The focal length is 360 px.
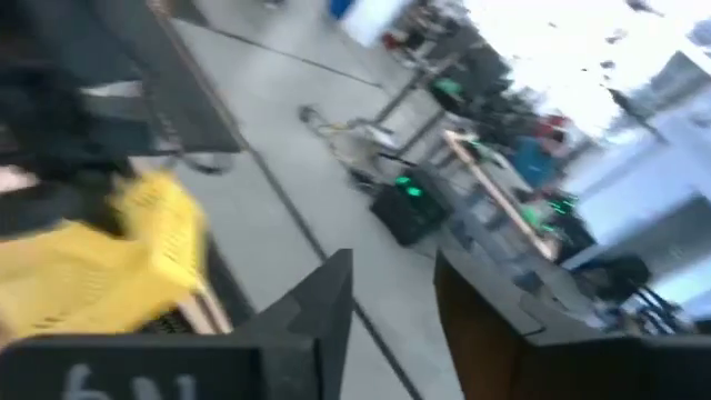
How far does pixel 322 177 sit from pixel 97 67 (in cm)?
262.2

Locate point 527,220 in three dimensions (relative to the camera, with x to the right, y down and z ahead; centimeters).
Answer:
(124.8, 14.2, 266.6)

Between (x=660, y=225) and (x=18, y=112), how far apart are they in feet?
14.31

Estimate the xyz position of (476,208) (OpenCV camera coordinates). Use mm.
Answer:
(953, 55, 2948)

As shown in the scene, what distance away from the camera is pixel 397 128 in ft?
13.92

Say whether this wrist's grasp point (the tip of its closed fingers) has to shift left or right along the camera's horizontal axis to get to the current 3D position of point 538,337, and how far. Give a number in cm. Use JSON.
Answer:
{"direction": "right", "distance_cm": 1.8}

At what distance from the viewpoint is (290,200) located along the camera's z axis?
2366mm

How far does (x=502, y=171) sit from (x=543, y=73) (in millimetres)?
1202

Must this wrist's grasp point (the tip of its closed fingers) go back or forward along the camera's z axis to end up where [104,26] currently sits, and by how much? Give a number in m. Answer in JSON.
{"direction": "forward", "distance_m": 0.113}

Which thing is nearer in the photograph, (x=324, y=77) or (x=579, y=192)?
(x=579, y=192)

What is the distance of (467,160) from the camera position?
2798mm

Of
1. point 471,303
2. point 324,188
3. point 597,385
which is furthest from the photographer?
point 324,188

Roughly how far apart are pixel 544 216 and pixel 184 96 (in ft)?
9.32

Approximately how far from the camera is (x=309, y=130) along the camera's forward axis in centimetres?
317.7

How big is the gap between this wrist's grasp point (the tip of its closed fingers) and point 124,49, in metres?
0.25

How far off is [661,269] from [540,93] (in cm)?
206.4

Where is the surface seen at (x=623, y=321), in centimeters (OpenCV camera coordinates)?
(229.0, 104.5, 306.8)

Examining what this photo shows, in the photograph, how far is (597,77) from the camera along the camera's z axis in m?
3.12

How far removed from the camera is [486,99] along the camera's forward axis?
3.19 m

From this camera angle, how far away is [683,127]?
3.02 meters

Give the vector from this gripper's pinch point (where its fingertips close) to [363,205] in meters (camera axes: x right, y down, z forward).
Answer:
(0.015, 0.009, 2.874)

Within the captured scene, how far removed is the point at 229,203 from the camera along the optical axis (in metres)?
1.99

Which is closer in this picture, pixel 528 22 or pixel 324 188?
pixel 324 188

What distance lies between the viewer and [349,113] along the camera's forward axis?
4.04 meters

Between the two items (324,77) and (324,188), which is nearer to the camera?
(324,188)

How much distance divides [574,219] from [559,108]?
1.04m

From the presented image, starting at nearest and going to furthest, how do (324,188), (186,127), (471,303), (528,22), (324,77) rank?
(471,303) < (186,127) < (324,188) < (528,22) < (324,77)
